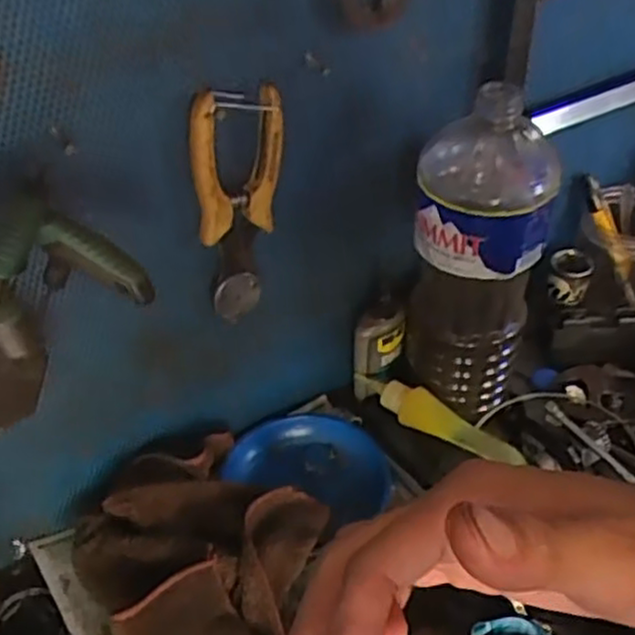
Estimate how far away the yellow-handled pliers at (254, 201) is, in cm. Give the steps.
Edge pixels: (235, 92), (235, 320)
True size parallel to the image plane ≈ 15.8 cm
Apparent size = 320 − 92 = 228 px
Focal length ≈ 730 px
Distance = focal length × true size ÷ apparent size = 730 × 15.8 ÷ 228 = 50.6 cm
